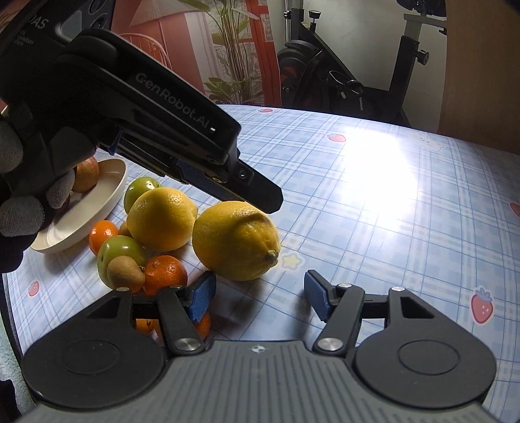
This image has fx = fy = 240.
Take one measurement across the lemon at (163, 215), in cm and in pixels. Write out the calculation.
Actual size: about 5.3 cm
Endpoints: (148, 249), (176, 189)
Apparent size = sqrt((176 - 148)^2 + (249 - 189)^2) = 66 px
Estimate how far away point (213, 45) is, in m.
0.82
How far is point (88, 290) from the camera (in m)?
0.19
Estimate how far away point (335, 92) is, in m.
0.96
